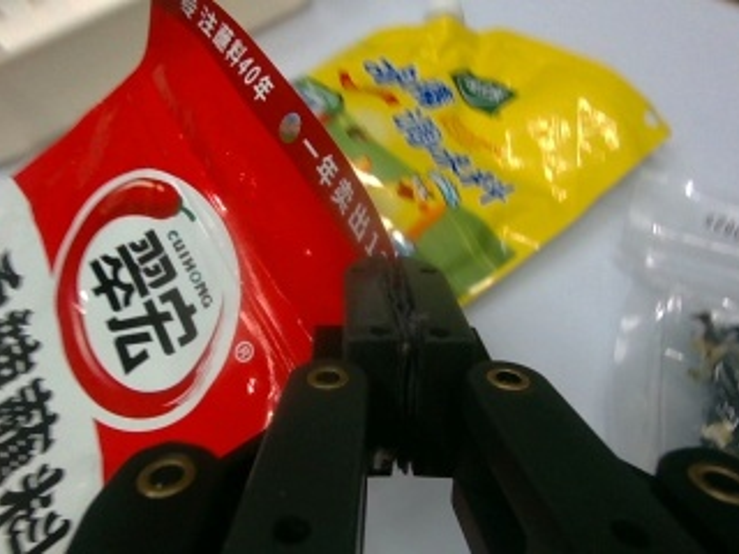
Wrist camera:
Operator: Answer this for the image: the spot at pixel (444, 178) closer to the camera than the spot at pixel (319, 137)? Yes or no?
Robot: no
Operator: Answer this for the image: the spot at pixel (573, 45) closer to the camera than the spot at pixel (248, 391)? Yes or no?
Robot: no
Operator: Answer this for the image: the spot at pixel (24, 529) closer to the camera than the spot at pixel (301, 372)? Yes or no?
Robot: no
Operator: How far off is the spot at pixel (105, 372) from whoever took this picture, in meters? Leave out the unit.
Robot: 0.145
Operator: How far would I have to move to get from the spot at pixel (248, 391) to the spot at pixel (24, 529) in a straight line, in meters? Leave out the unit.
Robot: 0.074
